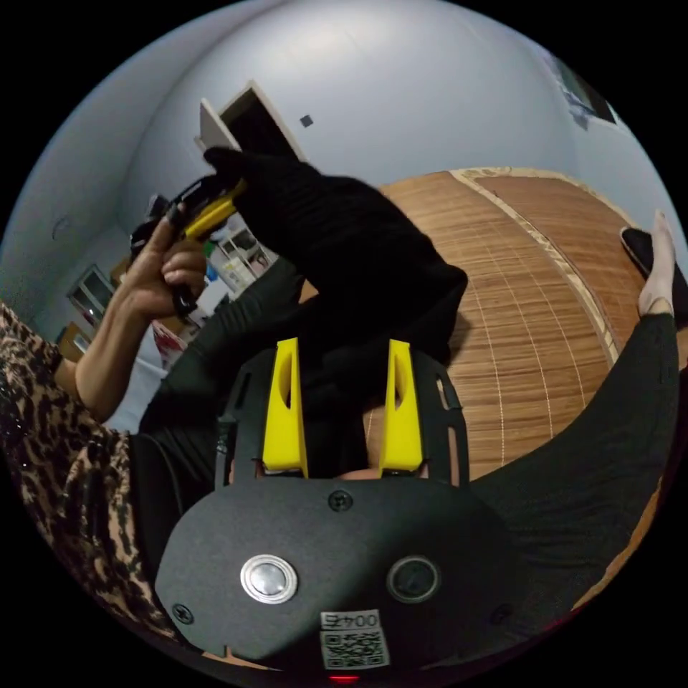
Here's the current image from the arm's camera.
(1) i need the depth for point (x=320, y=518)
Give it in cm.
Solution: 4.1 cm.
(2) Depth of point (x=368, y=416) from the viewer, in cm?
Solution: 28.8 cm.
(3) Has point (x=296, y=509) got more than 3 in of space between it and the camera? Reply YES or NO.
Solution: NO.
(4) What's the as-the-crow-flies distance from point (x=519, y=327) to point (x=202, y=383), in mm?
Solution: 571 mm.
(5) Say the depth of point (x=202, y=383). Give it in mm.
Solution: 315 mm.
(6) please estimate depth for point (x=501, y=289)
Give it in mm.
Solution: 313 mm.
